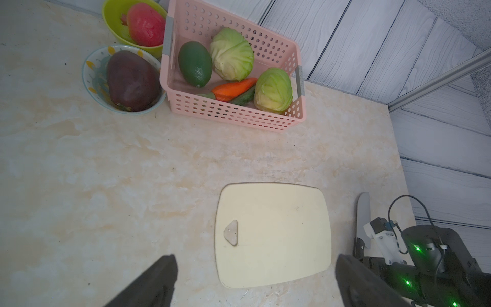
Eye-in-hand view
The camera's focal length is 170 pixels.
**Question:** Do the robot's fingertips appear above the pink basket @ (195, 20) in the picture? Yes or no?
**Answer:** No.

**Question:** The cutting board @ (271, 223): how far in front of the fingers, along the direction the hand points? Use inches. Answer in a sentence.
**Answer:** The remaining forward travel before the fingers are even with the cutting board @ (271, 223) is 9in.

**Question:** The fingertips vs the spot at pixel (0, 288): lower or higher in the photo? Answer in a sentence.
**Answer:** The fingertips are higher in the photo.

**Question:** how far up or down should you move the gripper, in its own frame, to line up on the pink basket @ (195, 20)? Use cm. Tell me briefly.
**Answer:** Move the gripper 17cm up.

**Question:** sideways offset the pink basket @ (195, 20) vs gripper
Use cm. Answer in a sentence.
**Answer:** Centering the tool tip on the pink basket @ (195, 20) calls for a sideways translation of 12cm left.

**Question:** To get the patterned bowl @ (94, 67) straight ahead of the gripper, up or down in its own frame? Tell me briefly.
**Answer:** You'd move up.

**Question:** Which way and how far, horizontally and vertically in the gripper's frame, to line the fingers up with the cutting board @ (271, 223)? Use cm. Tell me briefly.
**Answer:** The gripper should go 5cm right and 21cm down.

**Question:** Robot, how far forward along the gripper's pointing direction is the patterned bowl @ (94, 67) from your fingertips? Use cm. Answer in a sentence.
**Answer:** Projected onto the approach axis, the distance from the fingertips to the patterned bowl @ (94, 67) comes to 25cm.

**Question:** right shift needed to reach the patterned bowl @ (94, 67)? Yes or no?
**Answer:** No.

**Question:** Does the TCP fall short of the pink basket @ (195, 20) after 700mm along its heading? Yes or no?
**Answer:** No.

